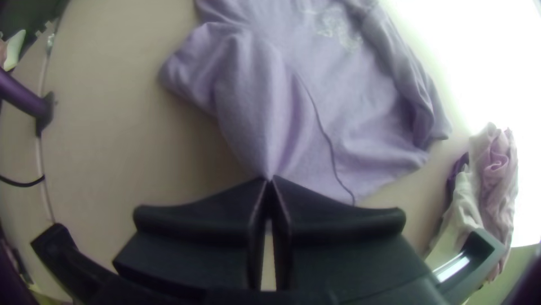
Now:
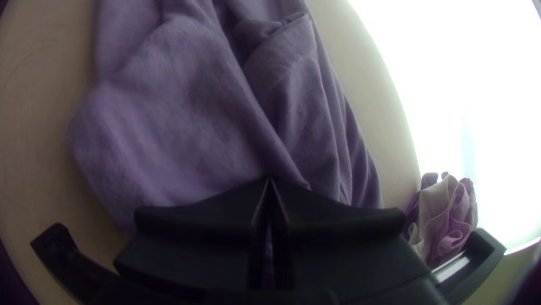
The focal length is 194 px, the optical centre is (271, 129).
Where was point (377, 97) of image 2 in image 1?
[424, 64]
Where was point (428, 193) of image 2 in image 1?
[474, 136]
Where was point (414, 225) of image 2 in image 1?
[466, 164]
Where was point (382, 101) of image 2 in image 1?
[429, 67]
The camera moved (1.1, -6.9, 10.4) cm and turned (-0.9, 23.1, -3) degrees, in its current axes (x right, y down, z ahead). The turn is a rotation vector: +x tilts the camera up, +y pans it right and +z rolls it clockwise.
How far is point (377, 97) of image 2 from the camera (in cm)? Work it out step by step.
Match in image 1: (424, 64)
Lens distortion: too large to triangulate
Depth by eye ~ 25.4 cm
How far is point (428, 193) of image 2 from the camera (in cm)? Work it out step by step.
Match in image 1: (474, 136)
Lens distortion: too large to triangulate
Depth by eye ~ 20.5 cm
